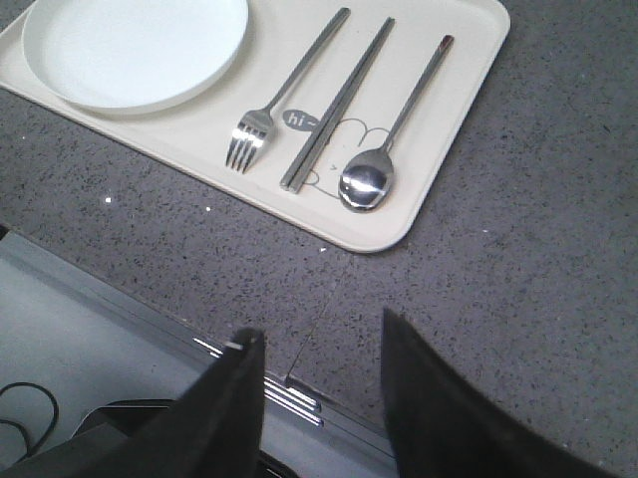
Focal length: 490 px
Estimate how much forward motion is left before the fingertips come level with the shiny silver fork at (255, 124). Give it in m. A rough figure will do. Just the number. 0.27
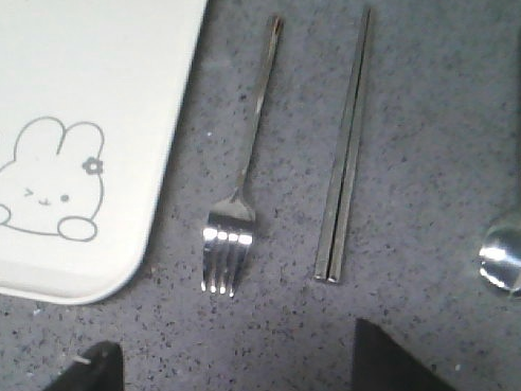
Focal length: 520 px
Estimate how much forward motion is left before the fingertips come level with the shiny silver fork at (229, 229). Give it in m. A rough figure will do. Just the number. 0.16
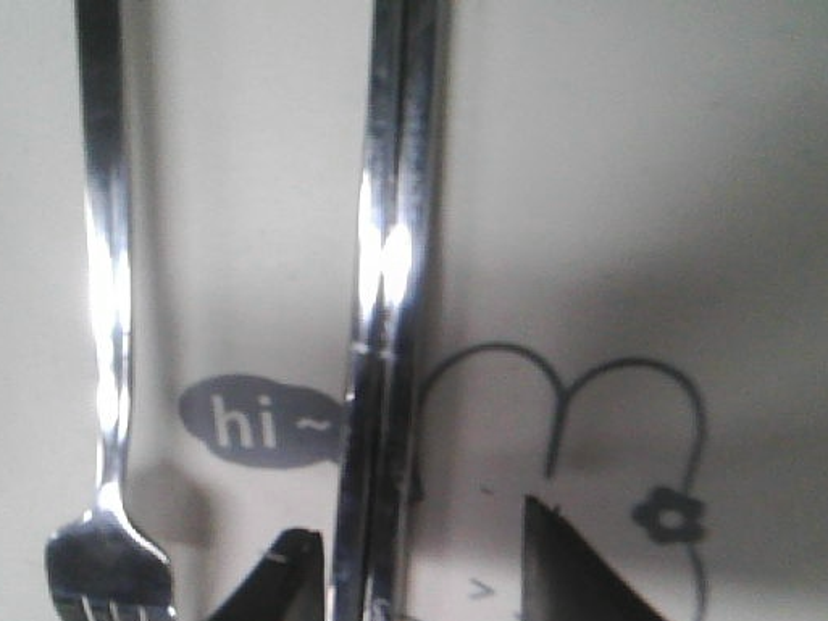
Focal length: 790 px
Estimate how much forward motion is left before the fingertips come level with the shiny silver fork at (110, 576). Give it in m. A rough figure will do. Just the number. 0.02
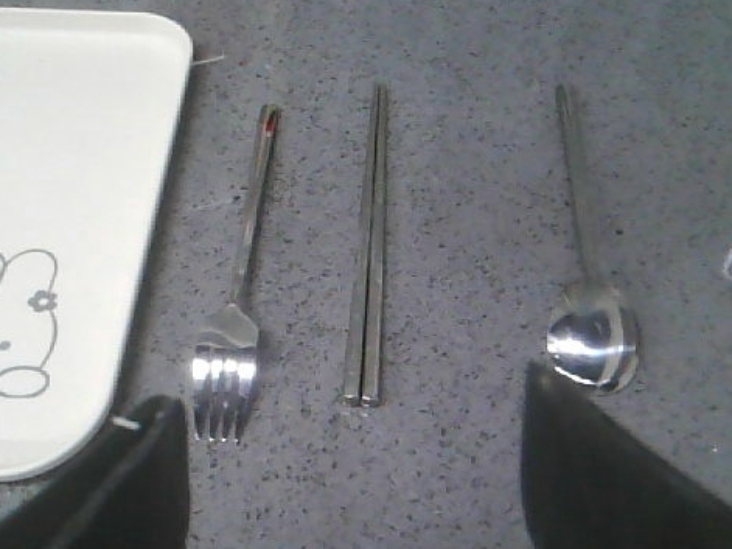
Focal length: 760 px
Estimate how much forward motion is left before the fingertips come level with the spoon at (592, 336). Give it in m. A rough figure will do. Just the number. 0.18
